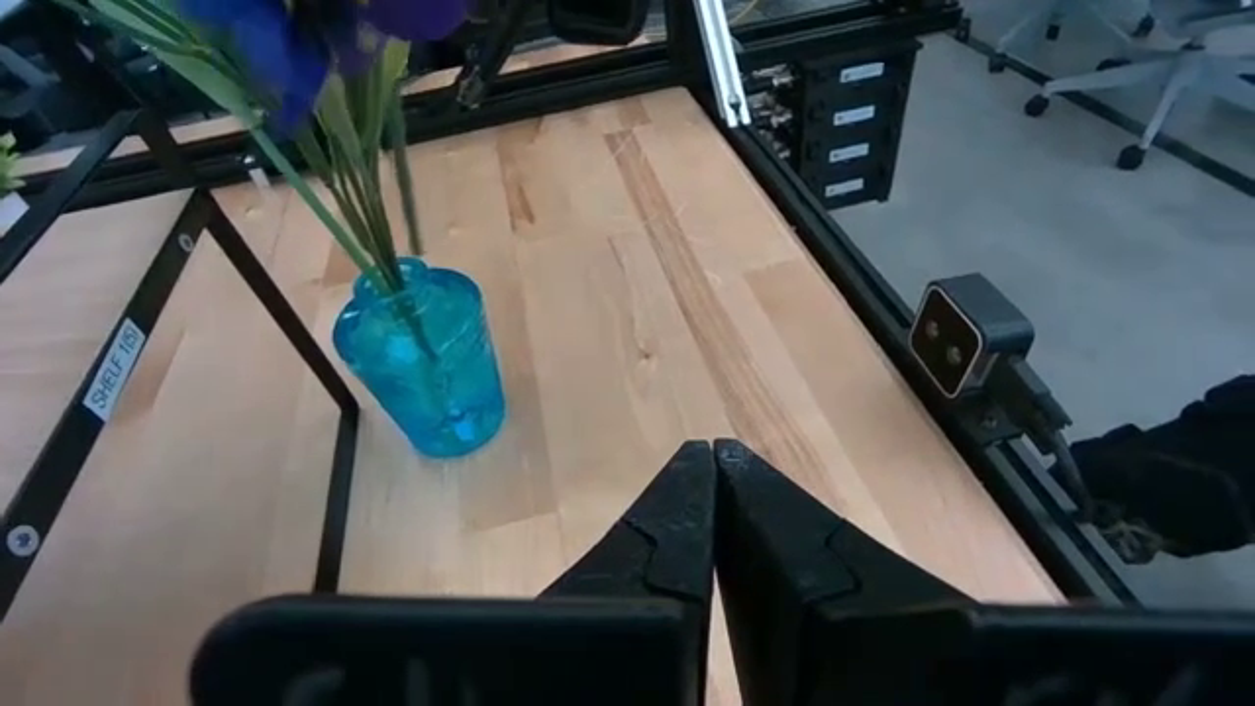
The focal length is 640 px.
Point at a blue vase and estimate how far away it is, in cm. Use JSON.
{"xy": [412, 340], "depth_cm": 28.5}
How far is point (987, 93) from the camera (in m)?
2.36
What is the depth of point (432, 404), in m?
0.31
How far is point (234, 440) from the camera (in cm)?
36.5
